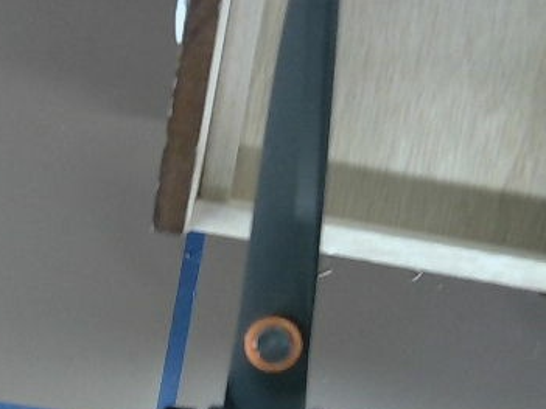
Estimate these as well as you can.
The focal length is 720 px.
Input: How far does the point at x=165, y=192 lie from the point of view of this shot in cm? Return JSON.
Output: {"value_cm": 21.9}
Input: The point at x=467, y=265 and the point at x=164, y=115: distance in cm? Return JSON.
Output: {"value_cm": 18.8}
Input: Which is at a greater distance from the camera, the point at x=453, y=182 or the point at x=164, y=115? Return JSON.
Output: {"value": "point at x=164, y=115"}
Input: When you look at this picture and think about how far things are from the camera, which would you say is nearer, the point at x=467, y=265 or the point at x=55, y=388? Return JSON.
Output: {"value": "point at x=467, y=265"}
